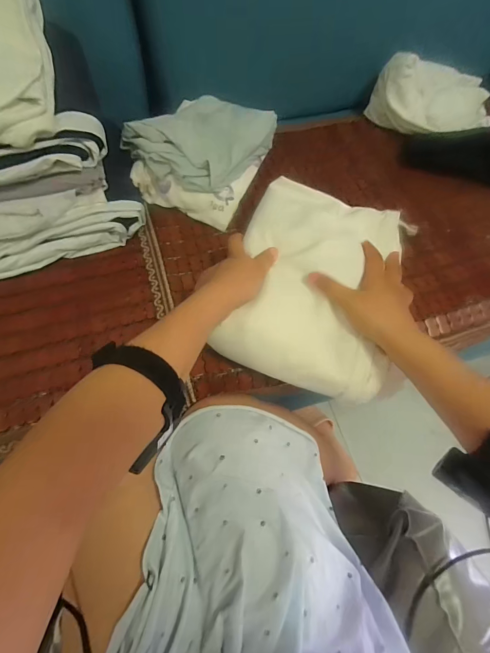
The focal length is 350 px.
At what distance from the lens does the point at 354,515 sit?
0.497 metres

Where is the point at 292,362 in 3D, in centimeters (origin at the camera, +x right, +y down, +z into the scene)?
(5.1, 4.0, 37.9)

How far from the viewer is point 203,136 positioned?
533 mm

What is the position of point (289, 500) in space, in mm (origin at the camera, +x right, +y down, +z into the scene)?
(48, 188, 374)

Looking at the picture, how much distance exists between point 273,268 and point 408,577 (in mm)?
419

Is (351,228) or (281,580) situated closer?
(281,580)

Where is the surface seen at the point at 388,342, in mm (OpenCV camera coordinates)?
(144, 16, 346)

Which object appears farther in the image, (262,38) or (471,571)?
(262,38)

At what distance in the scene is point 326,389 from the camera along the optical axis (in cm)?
38.3

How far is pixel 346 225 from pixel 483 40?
763 millimetres

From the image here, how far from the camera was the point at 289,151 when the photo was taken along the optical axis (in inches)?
25.55

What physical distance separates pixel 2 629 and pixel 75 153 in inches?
18.42

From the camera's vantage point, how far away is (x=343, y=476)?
735 mm

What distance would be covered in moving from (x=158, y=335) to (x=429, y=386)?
247mm

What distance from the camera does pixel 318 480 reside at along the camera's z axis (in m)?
0.467

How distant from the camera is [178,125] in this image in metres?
0.542

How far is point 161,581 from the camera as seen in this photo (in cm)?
34.2

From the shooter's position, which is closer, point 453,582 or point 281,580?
point 281,580

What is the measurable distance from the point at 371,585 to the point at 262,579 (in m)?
0.165

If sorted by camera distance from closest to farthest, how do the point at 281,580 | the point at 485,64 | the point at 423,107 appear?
the point at 281,580
the point at 423,107
the point at 485,64

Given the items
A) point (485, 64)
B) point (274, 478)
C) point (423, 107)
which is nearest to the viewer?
point (274, 478)

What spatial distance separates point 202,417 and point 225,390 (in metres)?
0.053

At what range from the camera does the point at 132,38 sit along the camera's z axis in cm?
59.4
